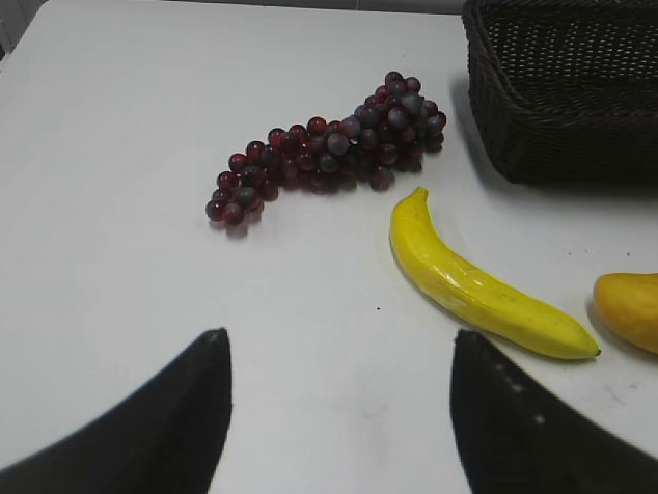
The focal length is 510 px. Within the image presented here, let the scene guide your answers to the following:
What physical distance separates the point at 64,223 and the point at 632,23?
1.870 ft

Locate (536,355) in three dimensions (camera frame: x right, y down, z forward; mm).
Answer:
(150, 78, 372)

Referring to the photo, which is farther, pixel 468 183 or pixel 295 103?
pixel 295 103

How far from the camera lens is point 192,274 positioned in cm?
39.7

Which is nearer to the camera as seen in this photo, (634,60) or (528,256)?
(528,256)

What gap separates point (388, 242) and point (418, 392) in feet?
0.421

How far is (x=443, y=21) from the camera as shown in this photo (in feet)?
2.113

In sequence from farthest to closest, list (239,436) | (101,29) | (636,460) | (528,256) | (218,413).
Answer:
(101,29), (528,256), (239,436), (218,413), (636,460)

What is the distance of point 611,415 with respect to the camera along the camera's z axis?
0.349m

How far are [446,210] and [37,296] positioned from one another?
333mm

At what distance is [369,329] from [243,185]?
0.530ft

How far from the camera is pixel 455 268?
37.5cm

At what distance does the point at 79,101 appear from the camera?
0.512 meters

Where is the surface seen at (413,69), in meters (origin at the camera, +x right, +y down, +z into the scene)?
(0.097, -0.203, 0.578)

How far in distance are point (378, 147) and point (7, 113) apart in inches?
14.22

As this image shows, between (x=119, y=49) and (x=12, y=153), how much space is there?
180 mm

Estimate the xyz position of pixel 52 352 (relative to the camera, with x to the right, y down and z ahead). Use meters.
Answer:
(-0.189, 0.072, 0.354)

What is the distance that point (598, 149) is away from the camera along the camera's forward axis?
0.417 m

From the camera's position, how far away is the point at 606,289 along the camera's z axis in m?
0.370

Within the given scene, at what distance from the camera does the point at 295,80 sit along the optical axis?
554mm

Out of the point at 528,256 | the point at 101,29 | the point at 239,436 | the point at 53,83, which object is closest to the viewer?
the point at 239,436

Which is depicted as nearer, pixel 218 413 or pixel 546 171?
pixel 218 413

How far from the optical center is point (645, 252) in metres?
0.435
